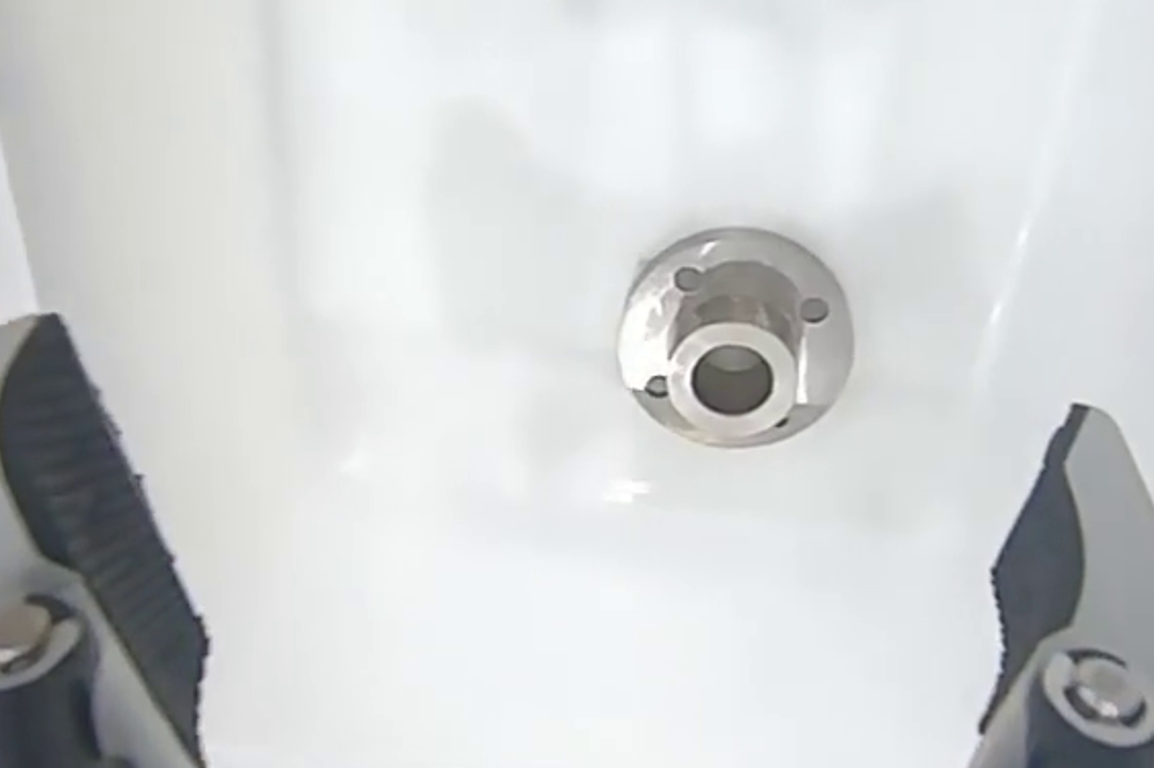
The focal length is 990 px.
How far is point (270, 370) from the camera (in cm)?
27.0
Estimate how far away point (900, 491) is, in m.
0.26
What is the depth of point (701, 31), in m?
0.21
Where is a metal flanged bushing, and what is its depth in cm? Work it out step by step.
Location: (732, 331)
Edge pixels: (619, 337), (853, 337)
Size in the image = 853 - 619 = 234 px
Actual size: about 5.5 cm
Distance = focal length * actual size / size in the image = 990 * 5.5 / 234 = 23.3 cm
